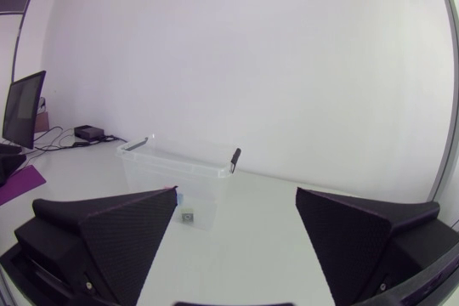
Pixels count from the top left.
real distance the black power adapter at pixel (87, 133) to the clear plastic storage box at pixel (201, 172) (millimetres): 966
